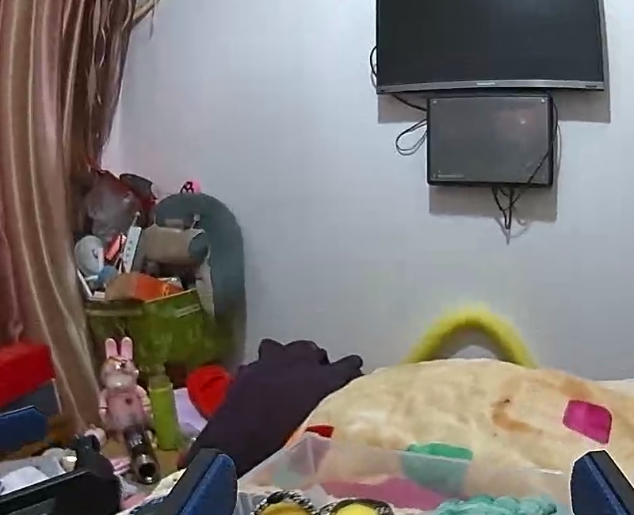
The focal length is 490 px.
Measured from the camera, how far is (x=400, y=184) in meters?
1.629

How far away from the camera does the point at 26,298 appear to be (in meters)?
1.655

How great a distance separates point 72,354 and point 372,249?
4.001 feet

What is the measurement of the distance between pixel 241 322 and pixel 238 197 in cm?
50.6

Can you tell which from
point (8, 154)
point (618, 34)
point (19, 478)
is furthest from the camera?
point (8, 154)

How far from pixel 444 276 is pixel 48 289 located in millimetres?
1472

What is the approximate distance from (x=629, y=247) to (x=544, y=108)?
50.4 centimetres

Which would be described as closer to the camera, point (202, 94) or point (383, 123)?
point (383, 123)

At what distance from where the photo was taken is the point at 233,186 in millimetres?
1946

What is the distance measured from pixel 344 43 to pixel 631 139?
40.38 inches

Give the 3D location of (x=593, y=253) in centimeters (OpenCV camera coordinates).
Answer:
(84.6, -3.3, 135.1)

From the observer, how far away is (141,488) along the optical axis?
2.960 feet

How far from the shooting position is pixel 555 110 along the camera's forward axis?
4.405ft

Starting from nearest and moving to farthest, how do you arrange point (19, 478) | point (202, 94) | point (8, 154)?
point (19, 478)
point (8, 154)
point (202, 94)

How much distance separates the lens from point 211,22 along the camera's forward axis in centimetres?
192.3

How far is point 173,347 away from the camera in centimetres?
167.5

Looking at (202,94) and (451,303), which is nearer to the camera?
(451,303)

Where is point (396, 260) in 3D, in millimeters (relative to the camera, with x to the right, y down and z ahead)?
(271, 8, 1669)

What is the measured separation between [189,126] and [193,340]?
0.904 metres

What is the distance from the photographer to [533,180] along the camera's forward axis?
4.431ft

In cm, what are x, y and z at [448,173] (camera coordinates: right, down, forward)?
(39.9, -26.6, 147.2)

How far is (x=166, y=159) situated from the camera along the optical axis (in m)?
2.100

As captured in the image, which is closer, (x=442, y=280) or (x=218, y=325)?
(x=442, y=280)
